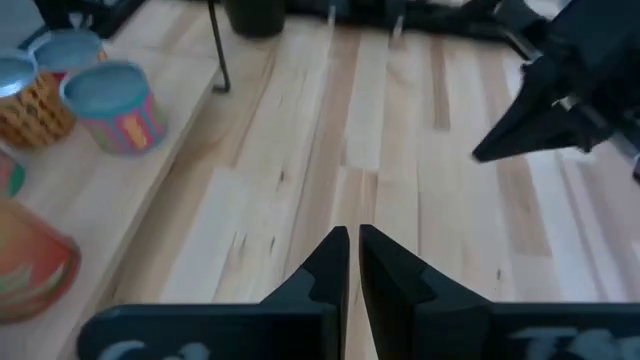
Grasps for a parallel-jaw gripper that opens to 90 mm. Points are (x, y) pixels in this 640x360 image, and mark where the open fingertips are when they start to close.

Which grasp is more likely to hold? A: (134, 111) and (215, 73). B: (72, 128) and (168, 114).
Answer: B

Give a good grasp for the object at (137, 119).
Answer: [[68, 131], [166, 93]]

